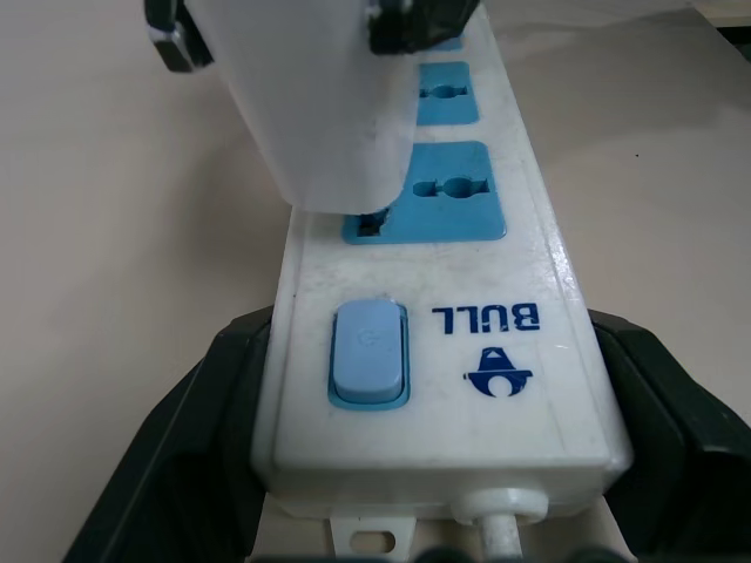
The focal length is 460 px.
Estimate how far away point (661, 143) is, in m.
0.161
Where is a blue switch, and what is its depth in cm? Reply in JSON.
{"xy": [369, 380], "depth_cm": 7.0}
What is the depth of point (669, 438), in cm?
6.1
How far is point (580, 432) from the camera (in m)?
0.067
